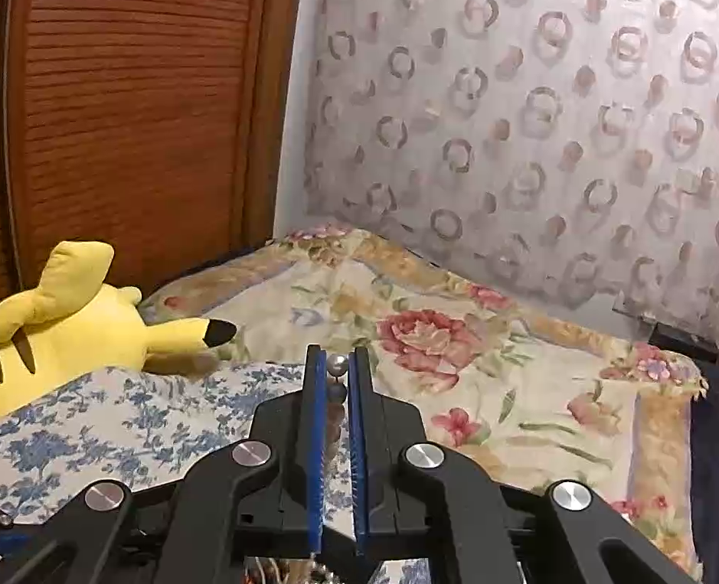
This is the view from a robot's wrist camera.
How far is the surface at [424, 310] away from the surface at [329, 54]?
about 145cm
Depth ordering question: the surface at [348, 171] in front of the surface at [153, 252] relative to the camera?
no
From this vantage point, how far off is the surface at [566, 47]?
about 160cm
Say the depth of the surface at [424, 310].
about 129cm
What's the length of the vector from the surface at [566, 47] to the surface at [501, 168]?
about 60cm
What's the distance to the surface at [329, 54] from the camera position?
about 206cm
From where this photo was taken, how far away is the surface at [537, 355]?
about 115cm
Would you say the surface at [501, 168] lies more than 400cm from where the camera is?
no
